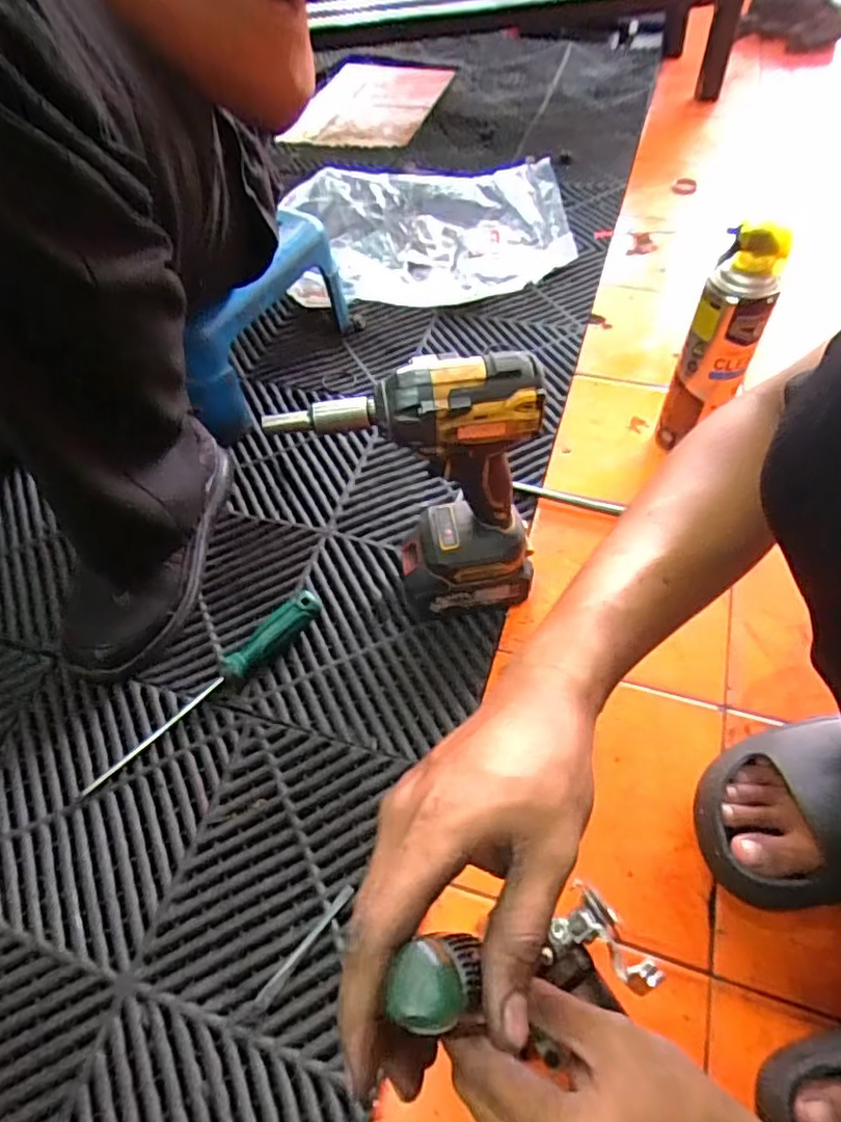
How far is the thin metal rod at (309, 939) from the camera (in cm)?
44.8
